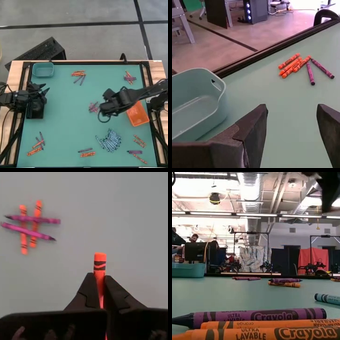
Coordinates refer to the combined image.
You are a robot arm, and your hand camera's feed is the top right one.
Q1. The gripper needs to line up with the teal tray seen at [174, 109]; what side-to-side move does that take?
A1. 19.6 centimetres left.

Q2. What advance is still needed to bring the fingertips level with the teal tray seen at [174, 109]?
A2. 14.0 centimetres.

